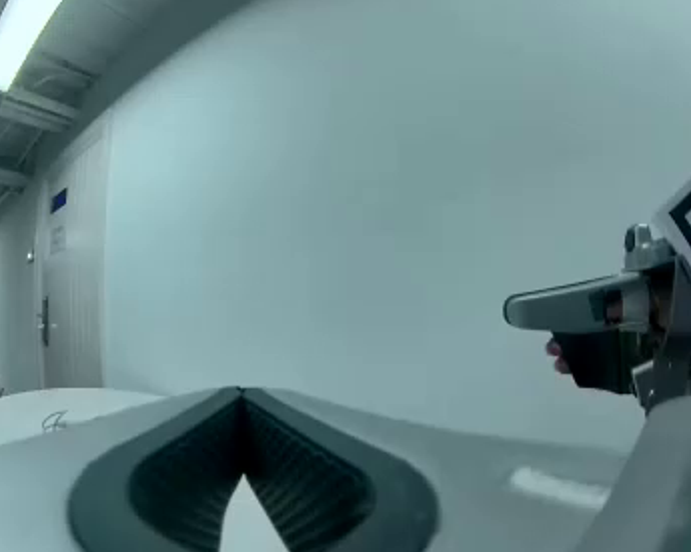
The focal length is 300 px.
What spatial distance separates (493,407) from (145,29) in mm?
2009

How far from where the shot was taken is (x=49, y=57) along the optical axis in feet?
2.790

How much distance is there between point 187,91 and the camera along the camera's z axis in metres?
0.883

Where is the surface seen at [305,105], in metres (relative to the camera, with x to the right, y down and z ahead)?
(-0.085, -0.460, 0.743)

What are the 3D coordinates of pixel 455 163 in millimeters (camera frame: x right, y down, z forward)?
(244, -232, 643)

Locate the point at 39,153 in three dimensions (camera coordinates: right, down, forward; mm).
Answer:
(-2294, -936, 1412)

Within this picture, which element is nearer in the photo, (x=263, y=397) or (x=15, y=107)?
(x=263, y=397)

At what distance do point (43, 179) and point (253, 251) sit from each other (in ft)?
6.498

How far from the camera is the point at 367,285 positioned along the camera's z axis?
0.702m

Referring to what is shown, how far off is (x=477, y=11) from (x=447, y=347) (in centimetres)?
77.6

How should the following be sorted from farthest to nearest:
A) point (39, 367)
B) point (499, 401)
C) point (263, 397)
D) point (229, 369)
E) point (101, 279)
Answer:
point (39, 367) → point (101, 279) → point (229, 369) → point (499, 401) → point (263, 397)

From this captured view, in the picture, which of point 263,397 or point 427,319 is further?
point 427,319

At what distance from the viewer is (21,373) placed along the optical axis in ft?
4.805

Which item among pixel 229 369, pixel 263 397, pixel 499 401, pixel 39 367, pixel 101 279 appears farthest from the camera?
pixel 39 367

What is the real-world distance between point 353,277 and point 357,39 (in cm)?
62.8

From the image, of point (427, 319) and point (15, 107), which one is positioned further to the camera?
point (15, 107)

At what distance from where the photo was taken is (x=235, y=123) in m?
0.814

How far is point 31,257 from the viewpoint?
136.9 cm

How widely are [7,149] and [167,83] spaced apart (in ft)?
5.887

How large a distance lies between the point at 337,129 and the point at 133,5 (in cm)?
129.9

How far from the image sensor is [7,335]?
1.608 m

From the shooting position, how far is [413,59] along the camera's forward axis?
2.150 ft

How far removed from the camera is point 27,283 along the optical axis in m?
1.395
